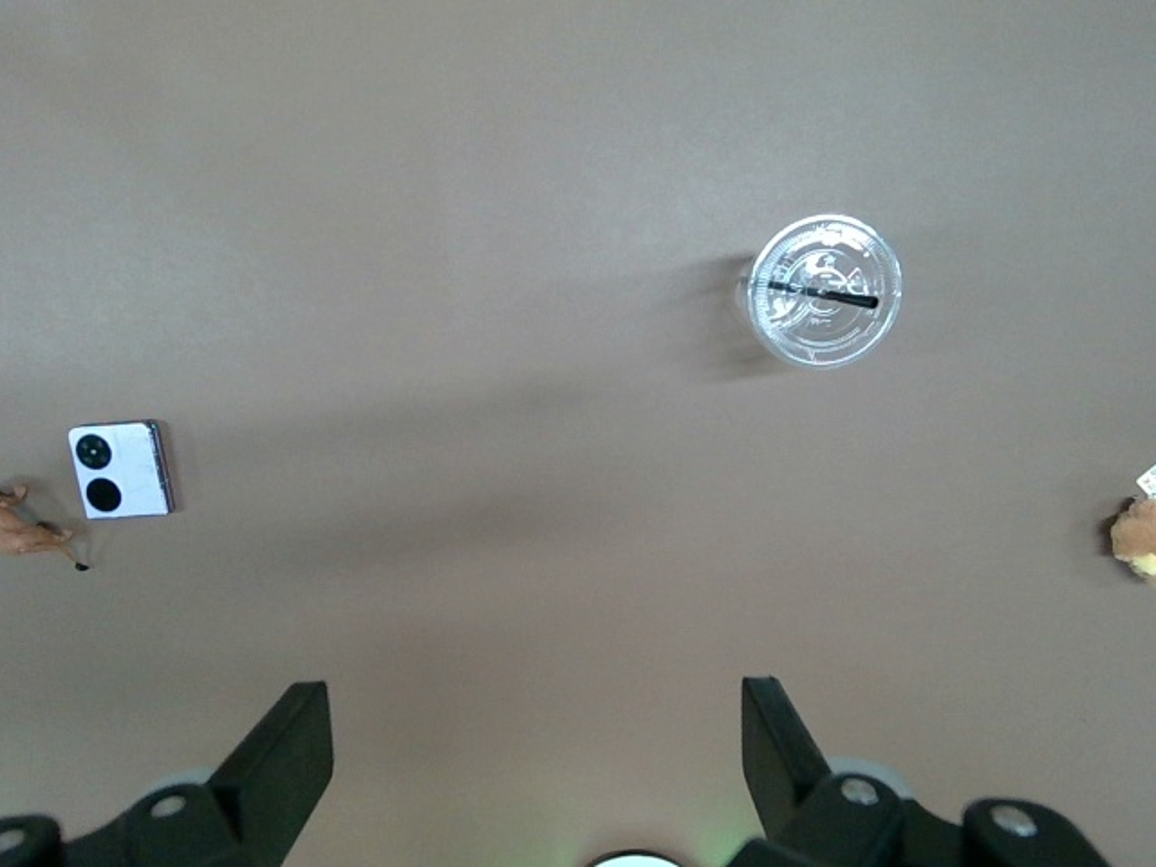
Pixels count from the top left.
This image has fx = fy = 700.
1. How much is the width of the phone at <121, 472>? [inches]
3.2 inches
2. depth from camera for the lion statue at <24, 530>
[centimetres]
60.6 centimetres
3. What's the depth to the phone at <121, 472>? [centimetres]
61.3 centimetres
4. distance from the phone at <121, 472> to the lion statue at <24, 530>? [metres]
0.095 metres
